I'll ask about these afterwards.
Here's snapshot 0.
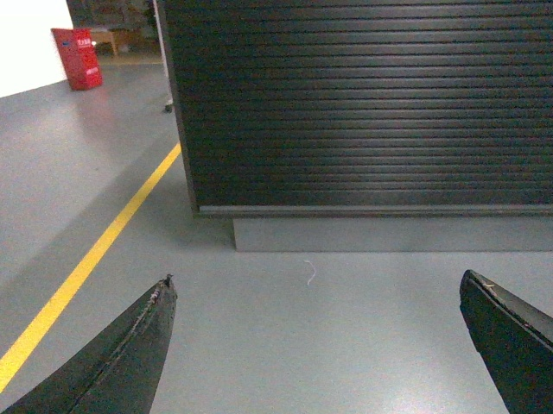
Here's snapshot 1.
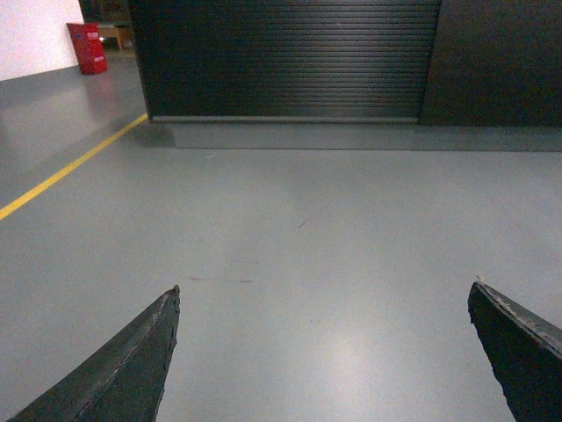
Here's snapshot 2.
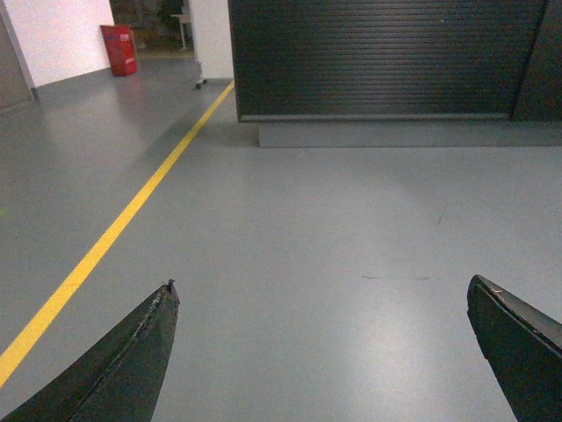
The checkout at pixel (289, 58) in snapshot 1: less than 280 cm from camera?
yes
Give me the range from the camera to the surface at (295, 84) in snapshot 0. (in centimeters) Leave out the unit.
74.9
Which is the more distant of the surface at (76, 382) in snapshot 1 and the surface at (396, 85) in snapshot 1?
surface at (396, 85) in snapshot 1
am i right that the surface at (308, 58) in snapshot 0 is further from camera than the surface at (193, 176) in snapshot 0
no
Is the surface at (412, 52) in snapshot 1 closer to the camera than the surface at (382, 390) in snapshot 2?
no
